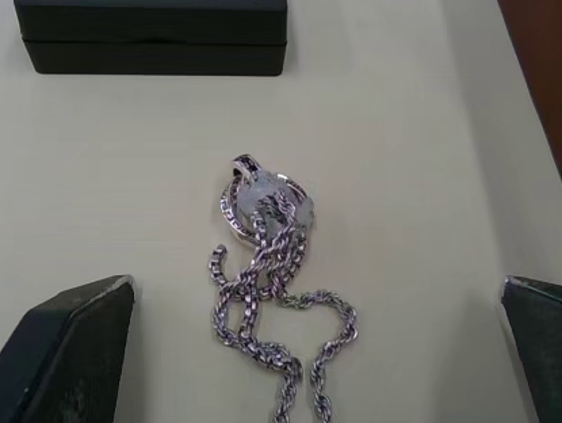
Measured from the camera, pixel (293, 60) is 153 millimeters away.
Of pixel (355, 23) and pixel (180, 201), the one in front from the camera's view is pixel (180, 201).
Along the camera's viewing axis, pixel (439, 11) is 178 millimeters out.
